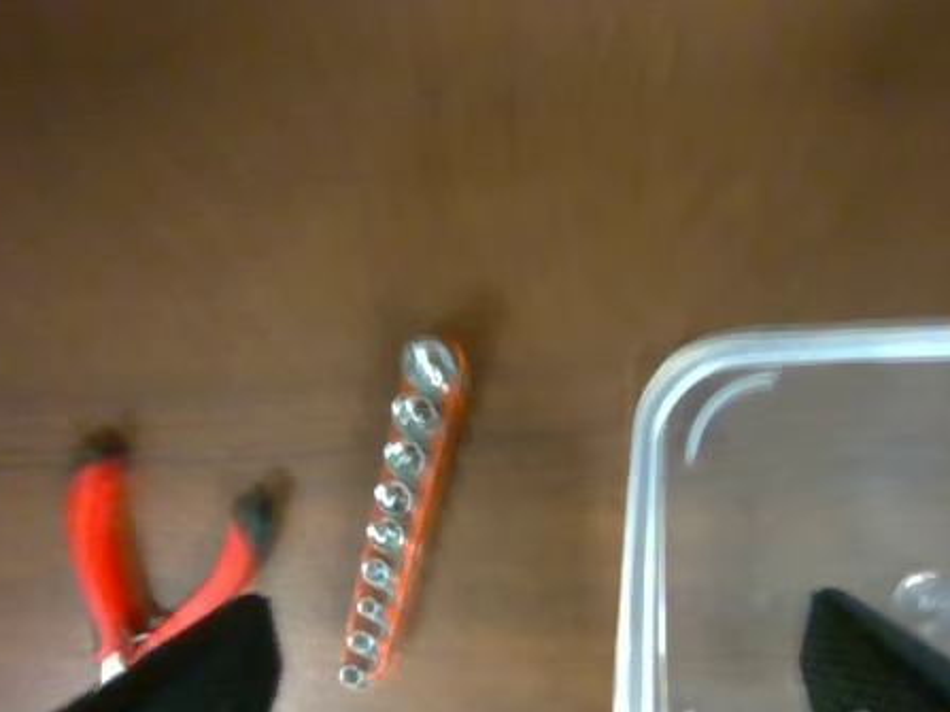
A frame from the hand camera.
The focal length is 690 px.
Along the approach axis only, how far from the fingertips to the pliers at pixel (130, 619) (centimeters)?
Answer: 11.7 centimetres
Which direction and how far sideways to align the fingertips with the pliers at pixel (130, 619) (centimeters)?
Answer: left by 15.3 centimetres
